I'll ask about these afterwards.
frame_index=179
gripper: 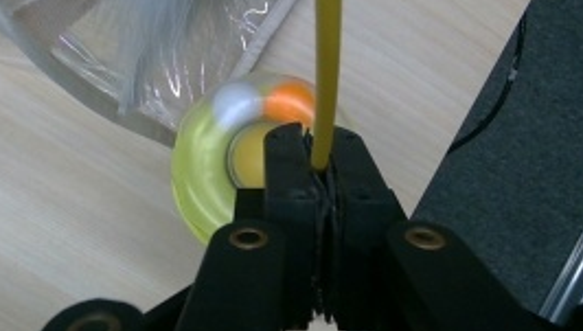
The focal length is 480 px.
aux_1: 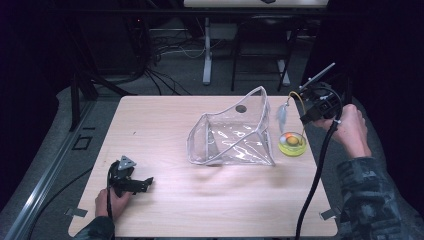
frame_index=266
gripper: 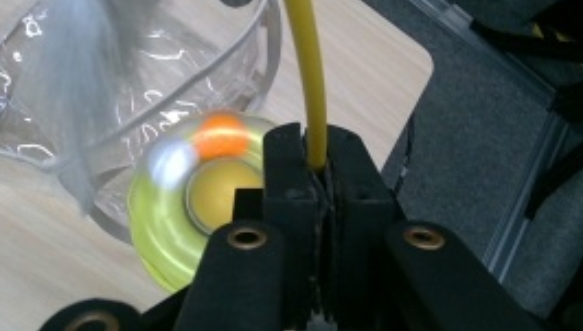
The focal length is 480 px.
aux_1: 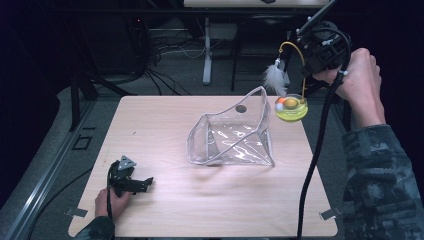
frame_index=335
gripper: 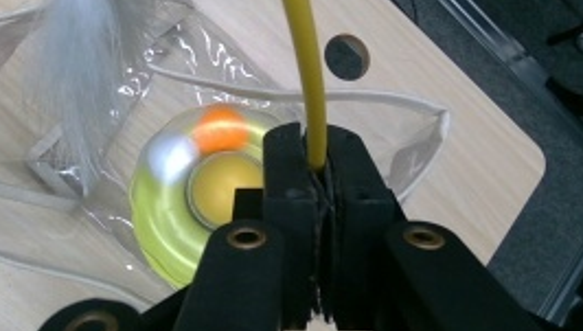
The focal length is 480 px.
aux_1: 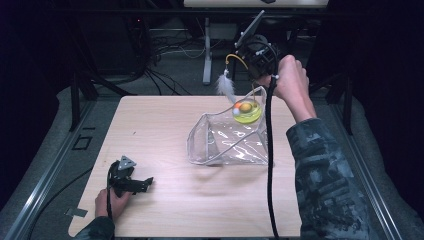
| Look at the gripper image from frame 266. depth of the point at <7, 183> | 0.421 m |
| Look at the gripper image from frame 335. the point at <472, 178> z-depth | 0.509 m |
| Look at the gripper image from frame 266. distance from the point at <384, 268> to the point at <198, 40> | 0.458 m |
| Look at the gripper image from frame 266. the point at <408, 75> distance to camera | 0.566 m |
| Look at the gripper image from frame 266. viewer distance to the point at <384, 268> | 0.074 m |
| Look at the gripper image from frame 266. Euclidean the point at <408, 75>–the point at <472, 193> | 0.820 m |
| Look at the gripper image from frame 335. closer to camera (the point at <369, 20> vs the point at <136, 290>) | the point at <136, 290> |
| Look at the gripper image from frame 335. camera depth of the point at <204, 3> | 0.442 m |
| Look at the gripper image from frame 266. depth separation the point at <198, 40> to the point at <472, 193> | 0.799 m |
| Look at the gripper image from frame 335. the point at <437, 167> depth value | 0.499 m |
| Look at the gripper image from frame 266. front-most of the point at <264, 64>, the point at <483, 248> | the point at <264, 64> |
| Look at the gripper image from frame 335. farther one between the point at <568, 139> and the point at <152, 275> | the point at <568, 139> |
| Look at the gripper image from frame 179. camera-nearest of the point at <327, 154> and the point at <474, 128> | the point at <327, 154> |
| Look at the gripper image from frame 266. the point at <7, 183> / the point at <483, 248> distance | 1.157 m |
